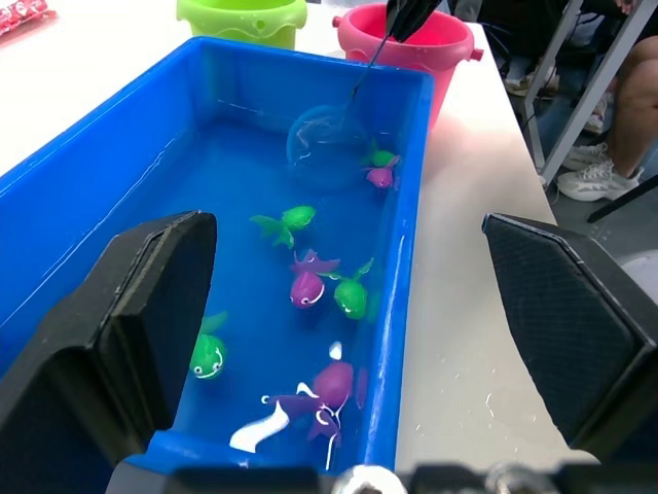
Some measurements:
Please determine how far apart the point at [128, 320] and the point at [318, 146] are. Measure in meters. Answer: 0.30
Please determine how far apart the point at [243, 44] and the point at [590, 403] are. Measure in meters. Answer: 0.33
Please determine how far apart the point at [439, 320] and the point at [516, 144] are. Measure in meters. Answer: 0.26
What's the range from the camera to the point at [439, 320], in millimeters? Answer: 236
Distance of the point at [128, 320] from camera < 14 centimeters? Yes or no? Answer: Yes
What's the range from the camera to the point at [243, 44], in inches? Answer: 13
